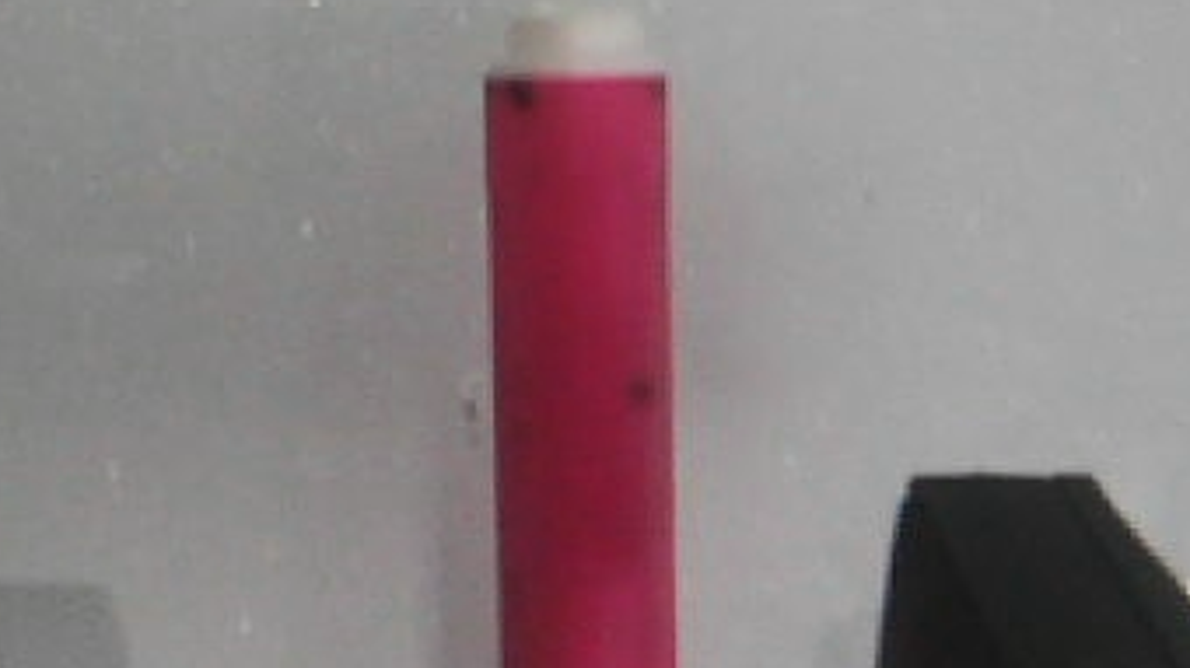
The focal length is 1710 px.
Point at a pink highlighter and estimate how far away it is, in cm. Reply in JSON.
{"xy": [575, 92], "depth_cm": 13.9}
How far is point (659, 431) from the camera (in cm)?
14.2
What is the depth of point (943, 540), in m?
0.10
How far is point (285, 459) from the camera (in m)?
0.16
